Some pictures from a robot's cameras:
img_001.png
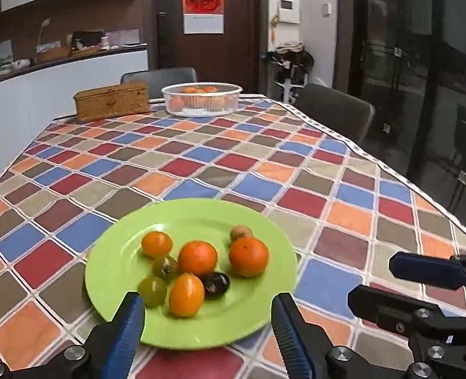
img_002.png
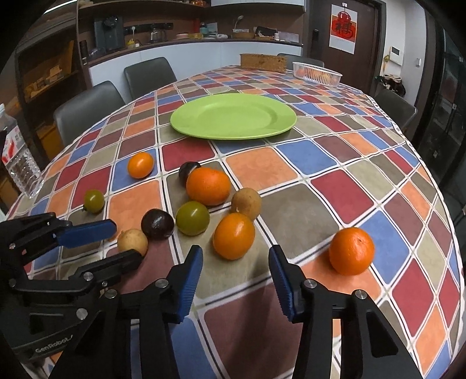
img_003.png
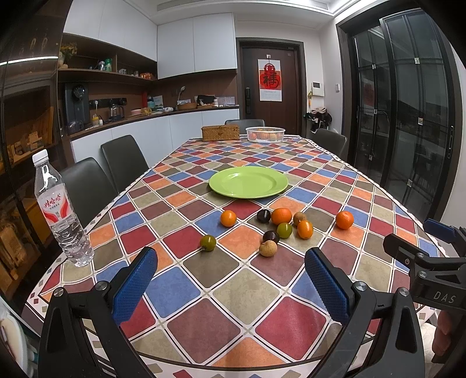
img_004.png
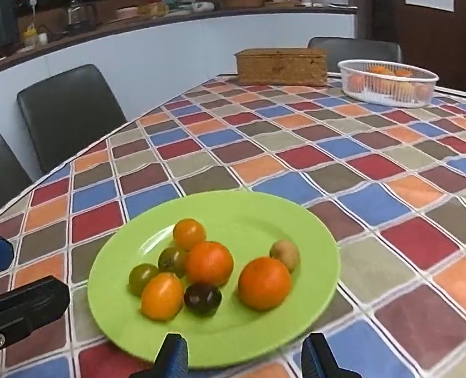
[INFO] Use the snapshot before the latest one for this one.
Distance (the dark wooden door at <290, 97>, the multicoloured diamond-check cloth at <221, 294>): 272.7 centimeters
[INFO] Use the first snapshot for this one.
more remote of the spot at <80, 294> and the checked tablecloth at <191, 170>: the checked tablecloth at <191, 170>
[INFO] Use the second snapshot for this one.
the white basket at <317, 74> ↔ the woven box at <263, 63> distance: 29.6 centimeters
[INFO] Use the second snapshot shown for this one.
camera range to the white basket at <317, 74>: 60.9 centimeters
